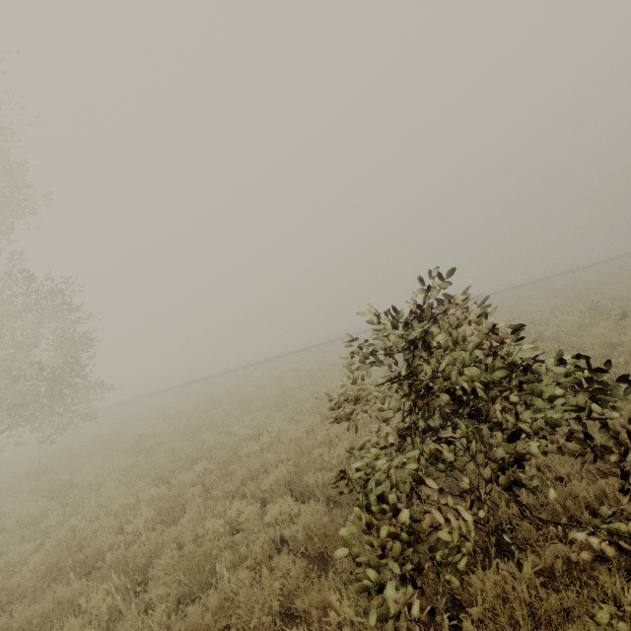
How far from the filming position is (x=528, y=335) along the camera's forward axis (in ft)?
35.1

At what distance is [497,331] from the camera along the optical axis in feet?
9.16

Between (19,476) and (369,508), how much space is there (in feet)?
54.8

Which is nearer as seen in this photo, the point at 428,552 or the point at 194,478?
the point at 428,552

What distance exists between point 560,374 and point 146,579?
6.13m

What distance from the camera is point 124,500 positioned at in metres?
6.56

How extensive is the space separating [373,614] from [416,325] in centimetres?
236

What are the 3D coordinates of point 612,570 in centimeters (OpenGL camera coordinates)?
(259, -222, -274)

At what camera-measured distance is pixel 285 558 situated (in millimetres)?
3844

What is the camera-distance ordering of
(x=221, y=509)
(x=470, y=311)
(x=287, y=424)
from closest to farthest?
1. (x=470, y=311)
2. (x=221, y=509)
3. (x=287, y=424)

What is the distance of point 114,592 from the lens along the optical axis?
3.91 meters

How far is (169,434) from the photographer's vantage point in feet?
37.3

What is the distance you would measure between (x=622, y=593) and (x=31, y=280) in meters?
18.1

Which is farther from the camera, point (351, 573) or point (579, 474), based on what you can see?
point (579, 474)

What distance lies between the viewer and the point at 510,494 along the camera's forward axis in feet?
9.70

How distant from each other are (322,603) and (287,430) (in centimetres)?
564

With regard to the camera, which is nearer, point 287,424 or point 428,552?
point 428,552

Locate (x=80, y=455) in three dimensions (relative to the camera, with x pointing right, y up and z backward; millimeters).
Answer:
(-9561, -5713, -12828)

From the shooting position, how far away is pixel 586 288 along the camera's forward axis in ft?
59.7

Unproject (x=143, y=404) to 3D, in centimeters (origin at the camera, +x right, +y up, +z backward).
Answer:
(-1315, -682, -2411)

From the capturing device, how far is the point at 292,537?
4234 millimetres

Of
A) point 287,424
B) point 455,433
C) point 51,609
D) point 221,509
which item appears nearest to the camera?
point 455,433
